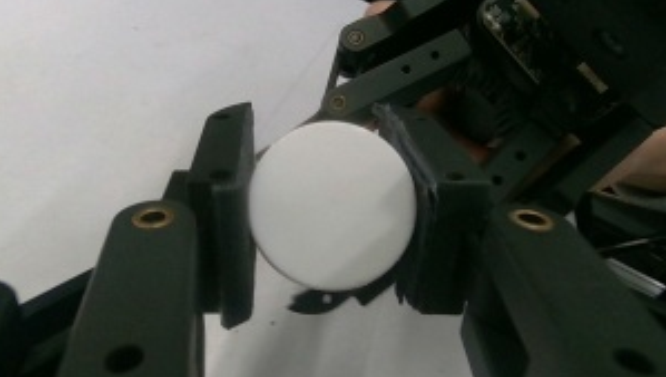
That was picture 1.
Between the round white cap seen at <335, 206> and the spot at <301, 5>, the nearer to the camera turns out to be the round white cap seen at <335, 206>.
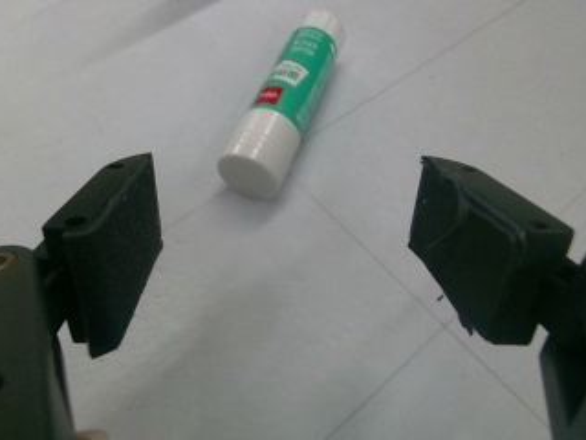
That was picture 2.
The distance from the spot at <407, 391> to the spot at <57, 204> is 14.9 cm.
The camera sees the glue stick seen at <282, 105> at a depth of 15.6 cm.
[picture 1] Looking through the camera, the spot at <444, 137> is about 10.3 cm away.
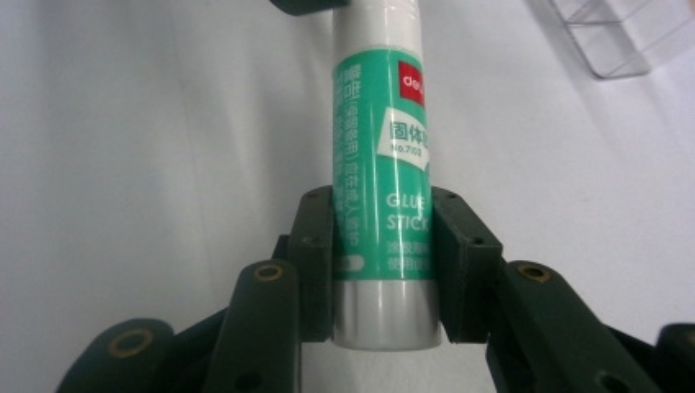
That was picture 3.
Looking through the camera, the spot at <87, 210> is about 11.6 cm away.
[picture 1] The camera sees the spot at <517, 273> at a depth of 7.2 cm.
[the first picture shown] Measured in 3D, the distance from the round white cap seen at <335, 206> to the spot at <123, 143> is 17.1 cm.
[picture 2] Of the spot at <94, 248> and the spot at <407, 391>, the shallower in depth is the spot at <94, 248>.
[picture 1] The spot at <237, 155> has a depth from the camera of 9.1 cm.
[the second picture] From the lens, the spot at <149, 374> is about 12.6 cm away.
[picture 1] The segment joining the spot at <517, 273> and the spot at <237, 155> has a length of 5.2 cm.
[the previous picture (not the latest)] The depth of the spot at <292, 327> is 13.7 cm.
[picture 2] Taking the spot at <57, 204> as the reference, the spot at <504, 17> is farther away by 7.2 cm.
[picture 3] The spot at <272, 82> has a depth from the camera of 15.3 cm.
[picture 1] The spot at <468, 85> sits 16.4 cm from the camera.
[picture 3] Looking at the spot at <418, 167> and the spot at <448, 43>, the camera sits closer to the spot at <418, 167>.
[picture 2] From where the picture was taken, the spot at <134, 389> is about 12.3 cm away.
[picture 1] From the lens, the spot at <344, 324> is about 20.8 cm away.
